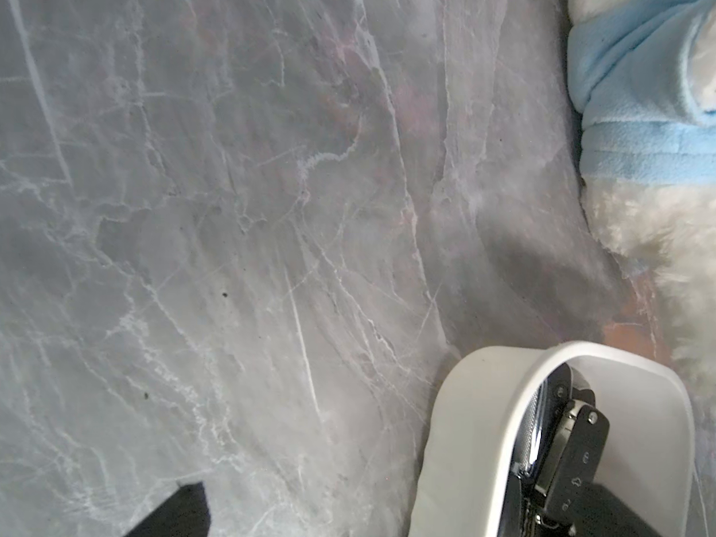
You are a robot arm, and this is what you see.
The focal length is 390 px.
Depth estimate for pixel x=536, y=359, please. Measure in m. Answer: About 0.152 m.
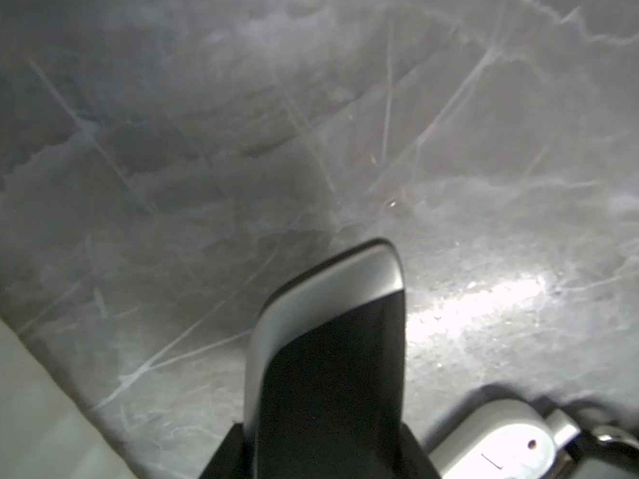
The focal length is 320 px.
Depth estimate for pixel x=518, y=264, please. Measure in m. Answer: About 0.102 m.
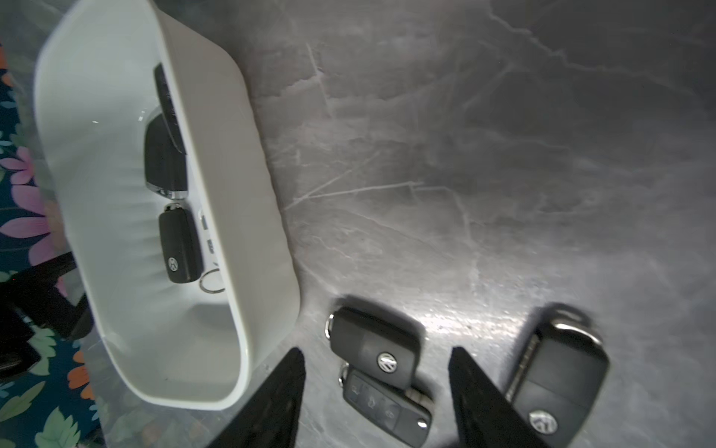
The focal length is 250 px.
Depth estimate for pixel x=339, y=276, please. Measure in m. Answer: About 0.185 m.
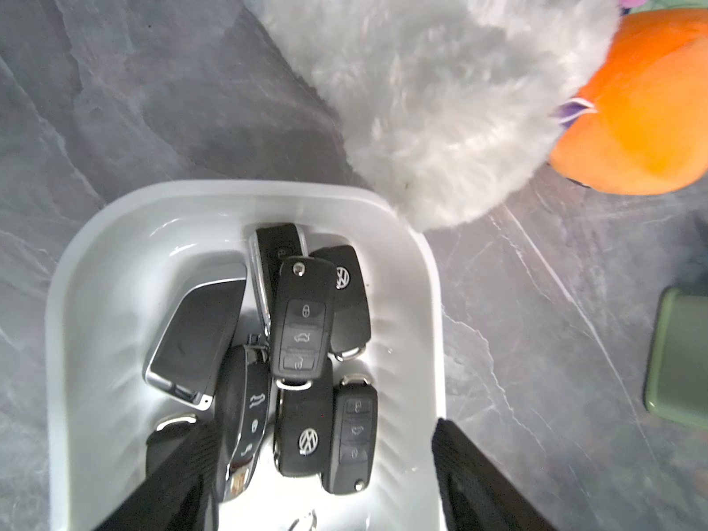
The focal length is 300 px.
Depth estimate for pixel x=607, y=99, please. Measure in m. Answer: About 0.198 m.
